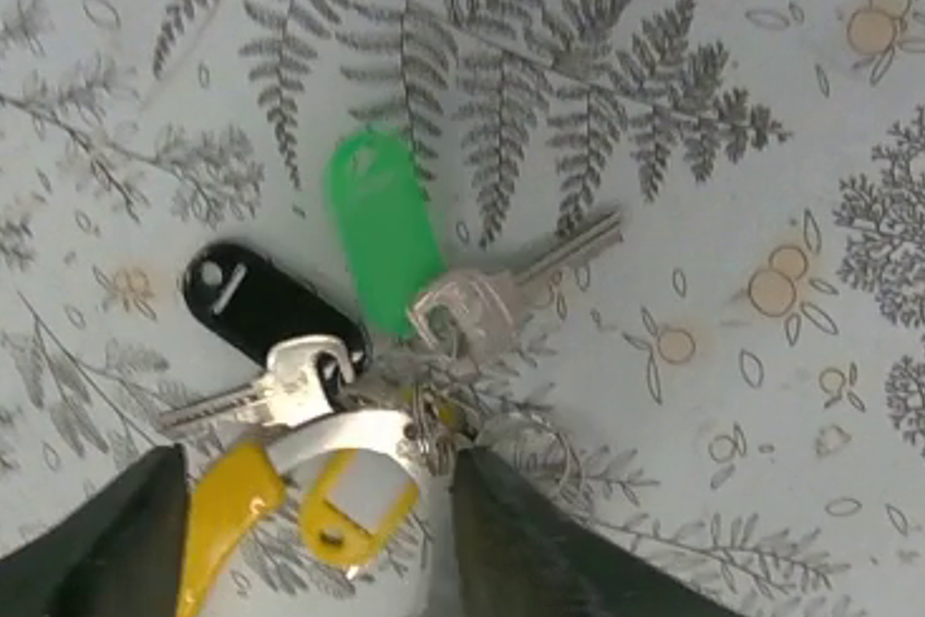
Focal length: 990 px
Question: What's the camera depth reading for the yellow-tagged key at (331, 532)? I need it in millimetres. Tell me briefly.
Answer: 243mm.

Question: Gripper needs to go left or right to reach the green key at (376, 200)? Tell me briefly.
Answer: Right, judging by the image.

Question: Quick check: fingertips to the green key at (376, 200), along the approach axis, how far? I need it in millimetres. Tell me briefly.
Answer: Roughly 90mm ahead of the tips.

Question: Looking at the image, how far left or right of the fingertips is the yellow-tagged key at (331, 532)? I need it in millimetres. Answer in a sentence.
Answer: It comes to 2mm right.

